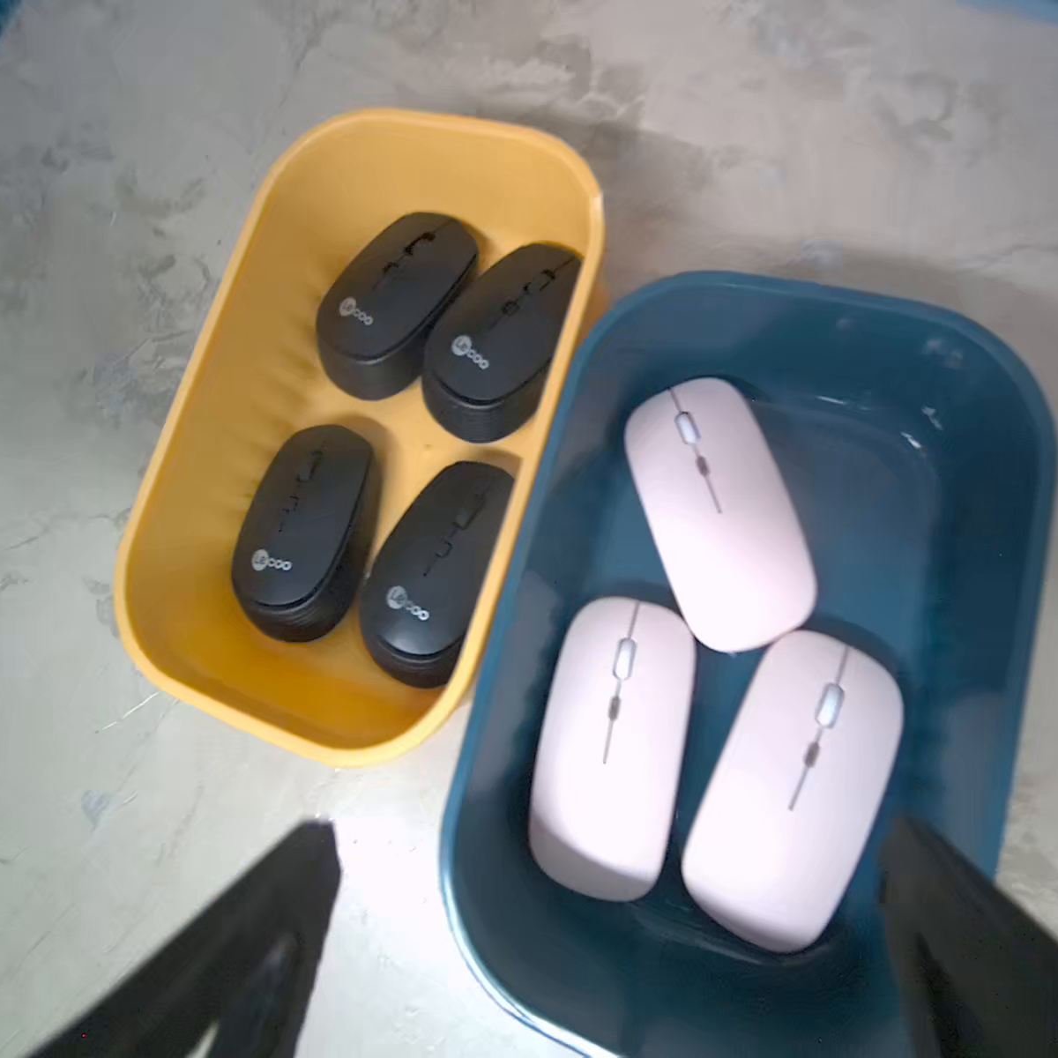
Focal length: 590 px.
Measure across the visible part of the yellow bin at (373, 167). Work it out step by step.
Real span: about 24.9 cm
Opposite edges: (256, 734), (462, 118)
Span in pixels = sqrt((462 - 256)^2 + (734 - 118)^2) = 650 px
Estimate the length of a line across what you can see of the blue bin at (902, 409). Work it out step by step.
Real span: about 16.4 cm
Opposite edges: (494, 632), (1019, 722)
Span in pixels = sqrt((1019 - 494)^2 + (722 - 632)^2) = 533 px
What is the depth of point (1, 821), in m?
0.309
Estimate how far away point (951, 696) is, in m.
0.208
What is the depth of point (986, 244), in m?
0.271
